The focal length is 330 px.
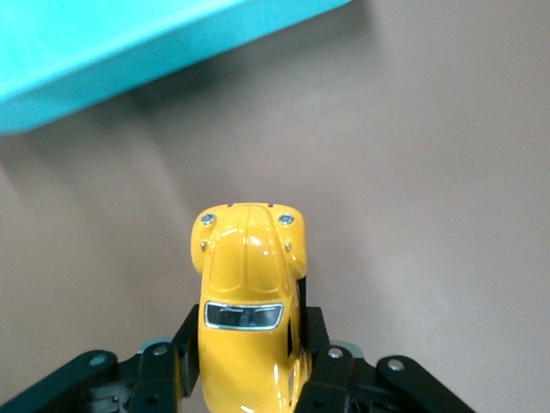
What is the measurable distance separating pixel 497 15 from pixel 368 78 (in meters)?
0.101

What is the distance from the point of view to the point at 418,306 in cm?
29.8

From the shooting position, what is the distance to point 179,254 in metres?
0.297

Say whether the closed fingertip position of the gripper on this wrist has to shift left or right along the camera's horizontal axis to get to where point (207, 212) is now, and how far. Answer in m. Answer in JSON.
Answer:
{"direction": "left", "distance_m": 0.019}

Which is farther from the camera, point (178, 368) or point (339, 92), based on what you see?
point (339, 92)

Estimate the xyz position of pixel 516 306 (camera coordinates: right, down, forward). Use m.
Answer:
(0.213, 0.086, 0.294)

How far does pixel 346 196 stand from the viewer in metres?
0.279

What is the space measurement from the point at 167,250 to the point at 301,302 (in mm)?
182

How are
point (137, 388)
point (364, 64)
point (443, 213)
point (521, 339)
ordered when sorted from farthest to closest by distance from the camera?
point (521, 339)
point (443, 213)
point (364, 64)
point (137, 388)

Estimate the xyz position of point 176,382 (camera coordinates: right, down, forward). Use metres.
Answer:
(-0.029, 0.049, 0.095)

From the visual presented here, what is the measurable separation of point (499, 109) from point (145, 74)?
26.7 centimetres

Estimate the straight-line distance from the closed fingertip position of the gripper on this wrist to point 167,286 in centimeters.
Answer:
16.8

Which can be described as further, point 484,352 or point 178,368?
point 484,352

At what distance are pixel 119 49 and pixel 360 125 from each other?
176mm

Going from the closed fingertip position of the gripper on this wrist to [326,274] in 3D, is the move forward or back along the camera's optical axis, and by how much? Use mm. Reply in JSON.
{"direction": "forward", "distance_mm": 131}

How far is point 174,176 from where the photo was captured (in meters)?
0.282

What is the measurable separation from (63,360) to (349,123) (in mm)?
354

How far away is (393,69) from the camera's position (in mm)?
255

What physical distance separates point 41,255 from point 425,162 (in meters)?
0.349

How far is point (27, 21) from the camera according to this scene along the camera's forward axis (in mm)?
258

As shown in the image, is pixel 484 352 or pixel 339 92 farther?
pixel 484 352

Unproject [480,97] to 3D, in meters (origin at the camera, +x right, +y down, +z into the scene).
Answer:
(0.158, -0.087, 0.256)

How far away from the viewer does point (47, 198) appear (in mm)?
291

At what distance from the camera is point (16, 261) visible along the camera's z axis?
1.006 feet

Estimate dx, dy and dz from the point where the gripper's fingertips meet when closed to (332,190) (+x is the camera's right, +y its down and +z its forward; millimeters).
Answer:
(56, -79, 114)

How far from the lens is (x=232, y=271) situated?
0.125 meters

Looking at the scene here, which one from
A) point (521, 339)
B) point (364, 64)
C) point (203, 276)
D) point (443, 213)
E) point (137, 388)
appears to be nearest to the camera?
point (137, 388)
